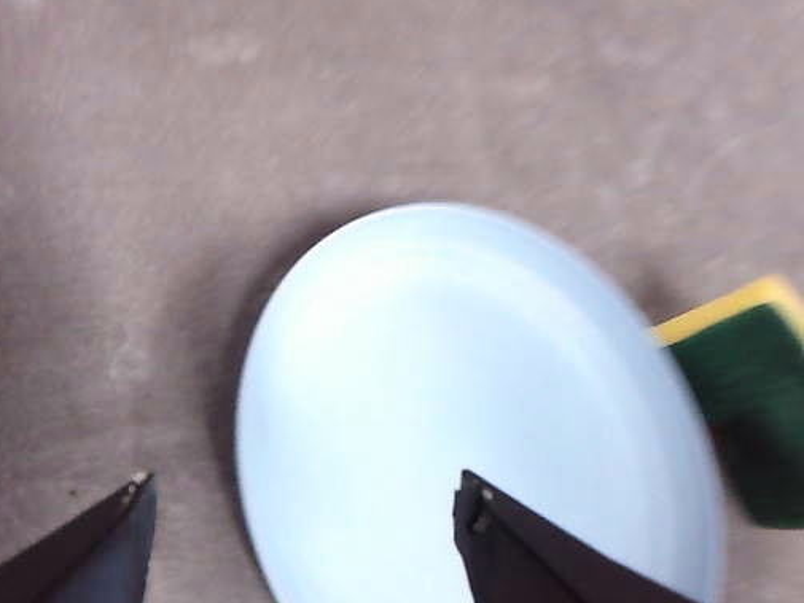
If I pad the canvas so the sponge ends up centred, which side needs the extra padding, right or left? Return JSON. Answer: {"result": "right"}
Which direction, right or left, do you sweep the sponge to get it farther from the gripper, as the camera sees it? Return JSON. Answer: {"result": "right"}
